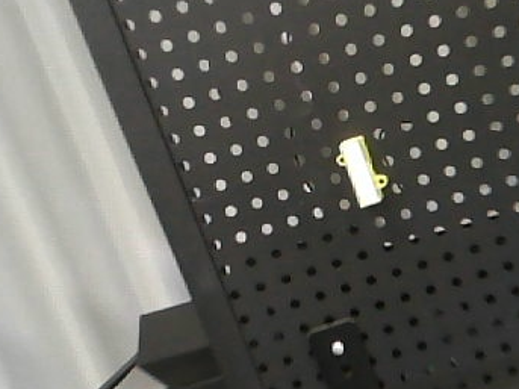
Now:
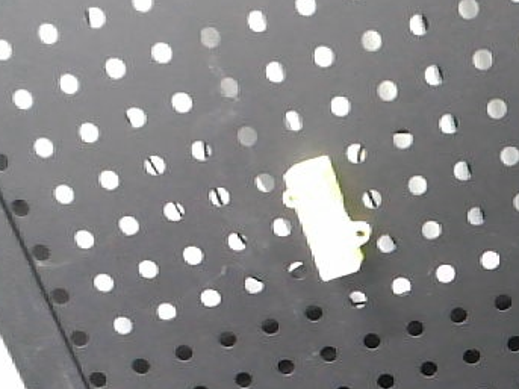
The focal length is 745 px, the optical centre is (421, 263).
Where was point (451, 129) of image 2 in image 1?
[434, 120]
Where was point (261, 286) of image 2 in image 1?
[322, 214]
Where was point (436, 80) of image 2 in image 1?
[425, 91]
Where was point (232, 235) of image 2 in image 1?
[306, 183]
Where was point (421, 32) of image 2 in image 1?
[416, 64]
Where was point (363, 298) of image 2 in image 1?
[384, 221]
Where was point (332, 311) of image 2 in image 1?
[364, 229]
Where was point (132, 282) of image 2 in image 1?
[247, 211]
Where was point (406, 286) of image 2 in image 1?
[408, 214]
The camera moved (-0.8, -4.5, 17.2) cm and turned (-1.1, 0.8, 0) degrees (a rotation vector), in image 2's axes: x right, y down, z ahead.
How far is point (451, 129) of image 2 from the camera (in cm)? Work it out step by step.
Match in image 1: (434, 120)
Lens distortion: small
Without the rotation = (434, 120) rotated by (1.1, -0.8, 0) degrees = (424, 105)
Shift in x = 424 - 451 = -27 px
Pixels from centre = 424 - 421 = 3 px
Depth = (focal length * move right - pixels from centre * move ahead) / shift = (745 * (-0.8) - 3 * 17.2) / (-27) = (-596 - 51.6) / (-27) = -647.6 / (-27) = 24.0 cm
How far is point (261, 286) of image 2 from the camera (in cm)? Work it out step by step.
Match in image 1: (322, 214)
Lens distortion: small
Without the rotation = (322, 214) rotated by (1.1, -0.8, 0) degrees = (311, 200)
Shift in y = 200 - 286 = -86 px
Pixels from centre = 200 - 263 = -63 px
Depth = (focal length * move down - pixels from centre * move ahead) / shift = (745 * (-4.5) - (-63) * 17.2) / (-86) = (-3352.5 - (-1083.6)) / (-86) = -2268.9 / (-86) = 26.4 cm
